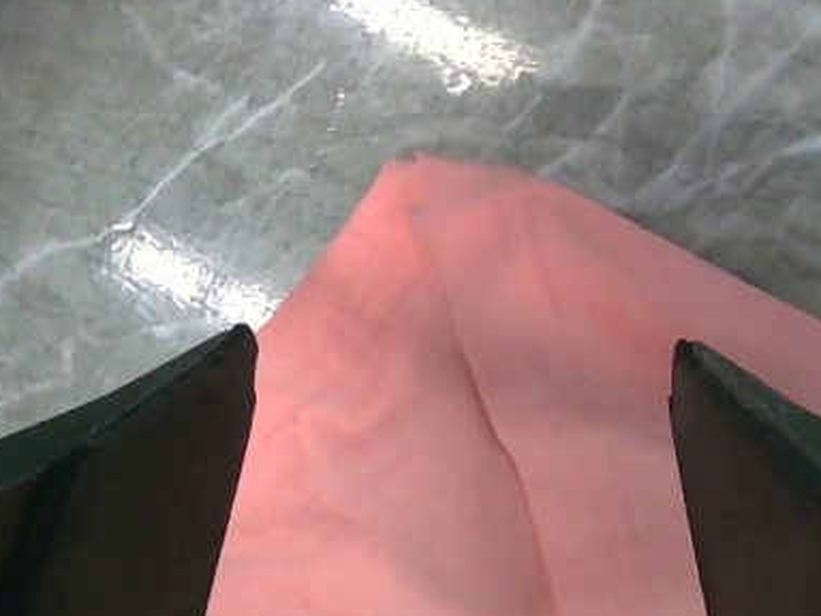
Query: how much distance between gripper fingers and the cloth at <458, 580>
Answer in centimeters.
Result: 11.1 cm
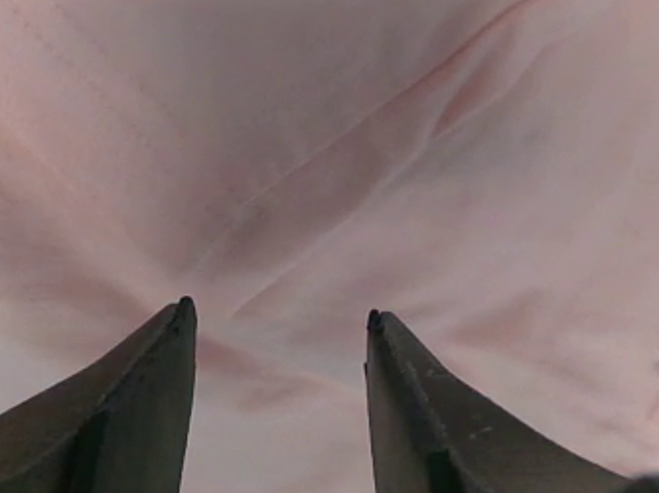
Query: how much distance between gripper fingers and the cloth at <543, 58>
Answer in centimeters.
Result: 8.3 cm
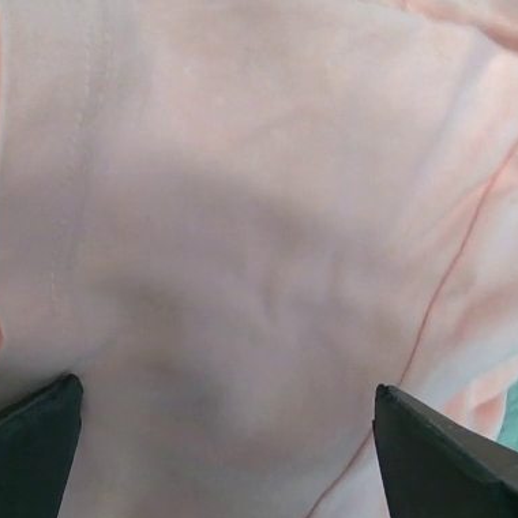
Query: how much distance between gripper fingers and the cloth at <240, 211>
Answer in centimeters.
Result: 5.4 cm
